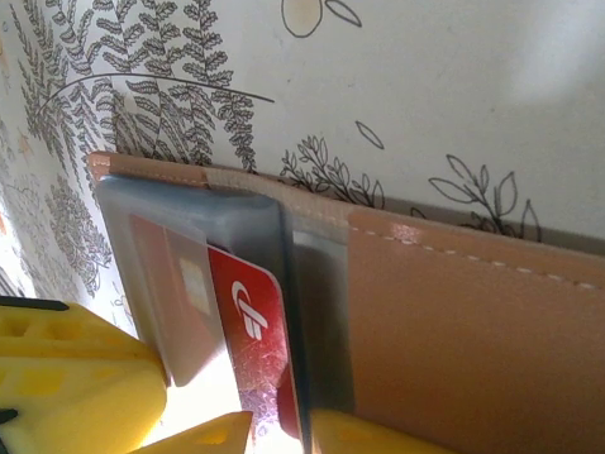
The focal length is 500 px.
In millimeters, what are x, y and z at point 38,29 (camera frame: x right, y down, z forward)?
(-86, -64, 158)

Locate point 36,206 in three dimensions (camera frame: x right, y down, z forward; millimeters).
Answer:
(-136, -10, 244)

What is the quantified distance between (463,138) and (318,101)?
2.5 centimetres

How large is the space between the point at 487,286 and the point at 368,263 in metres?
0.019

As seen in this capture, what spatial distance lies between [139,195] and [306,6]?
0.195ft

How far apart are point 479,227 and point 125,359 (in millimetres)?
98

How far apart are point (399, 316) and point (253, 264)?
2.6cm

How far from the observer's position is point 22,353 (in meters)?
0.121

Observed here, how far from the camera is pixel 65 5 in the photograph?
0.136 m

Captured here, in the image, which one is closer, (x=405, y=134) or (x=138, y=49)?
(x=405, y=134)

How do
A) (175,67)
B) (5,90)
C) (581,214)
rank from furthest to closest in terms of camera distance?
(5,90), (175,67), (581,214)

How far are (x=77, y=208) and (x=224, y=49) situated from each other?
0.127 m

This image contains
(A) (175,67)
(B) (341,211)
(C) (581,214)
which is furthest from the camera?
(A) (175,67)

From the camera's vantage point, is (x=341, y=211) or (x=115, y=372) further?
(x=115, y=372)

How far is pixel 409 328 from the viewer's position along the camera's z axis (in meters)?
0.074

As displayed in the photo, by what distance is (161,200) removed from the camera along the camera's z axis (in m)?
0.104

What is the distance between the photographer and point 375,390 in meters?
0.083

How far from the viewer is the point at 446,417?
0.243ft

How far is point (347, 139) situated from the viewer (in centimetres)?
7.6

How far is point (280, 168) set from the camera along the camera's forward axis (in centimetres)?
9.0

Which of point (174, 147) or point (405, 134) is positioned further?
point (174, 147)

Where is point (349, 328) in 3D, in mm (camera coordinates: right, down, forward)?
(8, 17, 83)

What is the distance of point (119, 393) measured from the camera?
116 mm
